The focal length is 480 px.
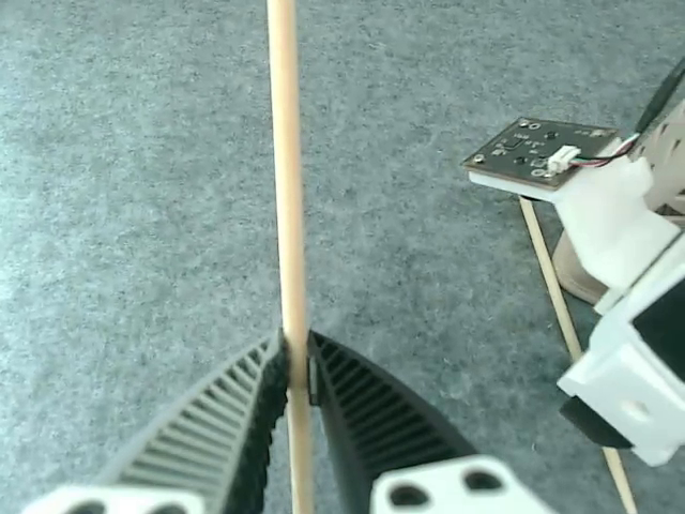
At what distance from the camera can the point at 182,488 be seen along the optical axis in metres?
0.077

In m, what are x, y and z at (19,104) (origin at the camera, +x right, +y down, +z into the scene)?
(-0.197, -0.094, 0.296)

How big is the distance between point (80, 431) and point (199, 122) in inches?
7.23

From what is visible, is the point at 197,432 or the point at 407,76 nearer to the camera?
the point at 197,432

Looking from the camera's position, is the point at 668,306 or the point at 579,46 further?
the point at 579,46

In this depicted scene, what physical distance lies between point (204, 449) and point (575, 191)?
130 millimetres

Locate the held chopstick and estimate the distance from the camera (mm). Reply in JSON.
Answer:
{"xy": [284, 161], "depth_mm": 113}

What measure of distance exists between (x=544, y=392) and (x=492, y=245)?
83 mm

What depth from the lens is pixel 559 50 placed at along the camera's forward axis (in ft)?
1.156

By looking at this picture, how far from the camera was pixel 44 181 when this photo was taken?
0.274 m

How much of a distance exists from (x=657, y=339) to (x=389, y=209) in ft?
0.548

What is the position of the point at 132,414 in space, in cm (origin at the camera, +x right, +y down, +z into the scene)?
(-9.6, 7.2, 22.4)

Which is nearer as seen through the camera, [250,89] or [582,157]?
[582,157]

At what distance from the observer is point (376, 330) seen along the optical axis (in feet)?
0.818

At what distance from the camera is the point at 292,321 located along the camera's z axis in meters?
0.124

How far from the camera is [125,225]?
26.6 cm

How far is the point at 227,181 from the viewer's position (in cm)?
28.3

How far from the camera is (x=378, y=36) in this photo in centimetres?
34.5
